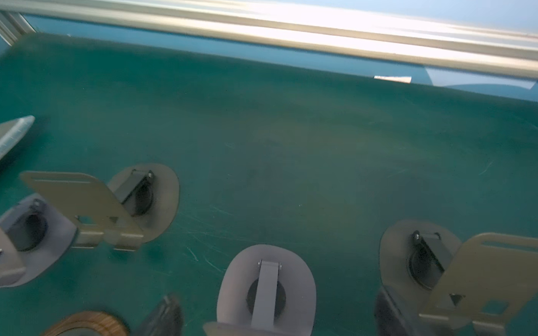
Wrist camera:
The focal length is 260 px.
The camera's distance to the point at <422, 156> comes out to 28.3 cm.
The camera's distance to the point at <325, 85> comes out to 33.8 cm.
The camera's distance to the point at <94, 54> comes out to 38.2 cm.
